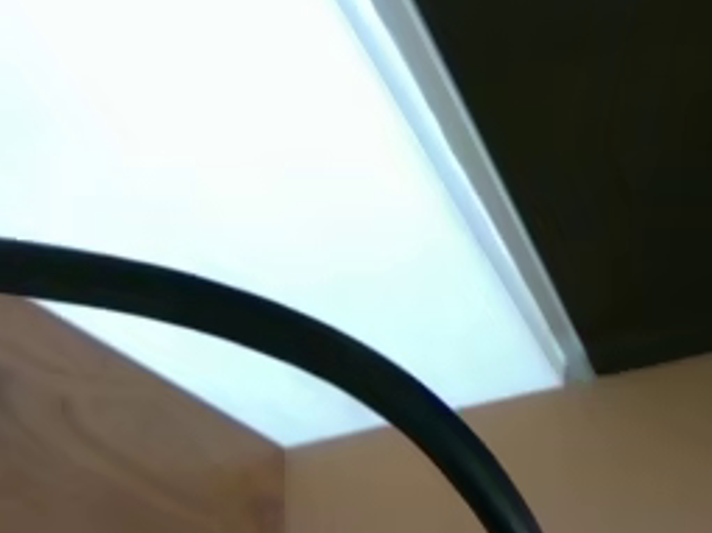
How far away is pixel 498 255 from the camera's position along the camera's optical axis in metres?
0.769

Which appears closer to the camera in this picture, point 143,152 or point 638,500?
point 143,152

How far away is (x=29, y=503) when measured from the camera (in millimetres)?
738

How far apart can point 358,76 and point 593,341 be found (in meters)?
0.568

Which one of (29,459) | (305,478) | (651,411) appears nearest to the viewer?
(29,459)

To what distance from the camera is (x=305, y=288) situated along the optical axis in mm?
801

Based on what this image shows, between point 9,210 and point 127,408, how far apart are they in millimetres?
253

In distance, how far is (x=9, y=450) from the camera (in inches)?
28.87

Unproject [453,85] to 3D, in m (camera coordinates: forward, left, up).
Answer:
(0.650, -0.071, 0.129)

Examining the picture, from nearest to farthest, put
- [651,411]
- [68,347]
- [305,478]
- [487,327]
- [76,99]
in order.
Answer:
1. [76,99]
2. [68,347]
3. [487,327]
4. [651,411]
5. [305,478]

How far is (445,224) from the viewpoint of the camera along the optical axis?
719 millimetres

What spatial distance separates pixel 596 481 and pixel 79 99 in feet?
2.148

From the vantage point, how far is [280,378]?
3.186 feet

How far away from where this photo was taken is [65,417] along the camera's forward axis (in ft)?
2.616

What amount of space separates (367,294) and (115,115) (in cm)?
29.1

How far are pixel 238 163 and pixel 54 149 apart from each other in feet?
0.363

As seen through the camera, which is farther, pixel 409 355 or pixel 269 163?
pixel 409 355

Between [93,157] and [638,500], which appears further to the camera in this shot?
[638,500]

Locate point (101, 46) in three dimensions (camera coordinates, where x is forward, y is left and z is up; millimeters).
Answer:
(548, 135, 121)

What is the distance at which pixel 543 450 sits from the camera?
3.289 feet

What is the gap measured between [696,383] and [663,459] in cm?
9.4

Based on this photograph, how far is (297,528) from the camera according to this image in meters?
1.088

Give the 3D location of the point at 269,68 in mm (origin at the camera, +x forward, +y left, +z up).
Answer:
(564, 47, 117)
